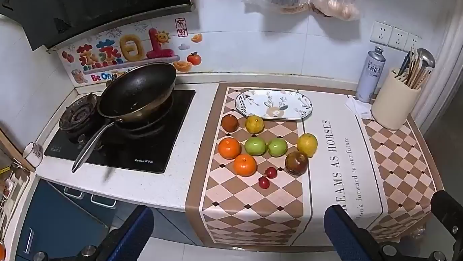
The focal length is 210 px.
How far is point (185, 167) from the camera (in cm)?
60.5
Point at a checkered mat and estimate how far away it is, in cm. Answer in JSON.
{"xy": [257, 213], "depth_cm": 50.8}
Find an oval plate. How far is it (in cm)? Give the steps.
Pixel: (272, 105)
Edges: (234, 102), (312, 106)
Size in the image = sqrt((312 - 234)^2 + (106 - 102)^2) = 78 px
Physical size ≈ 28.8 cm
Depth = focal length * physical size / size in the image = 210 * 28.8 / 78 = 77.5 cm
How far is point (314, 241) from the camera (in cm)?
64.9
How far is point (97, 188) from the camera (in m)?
0.561
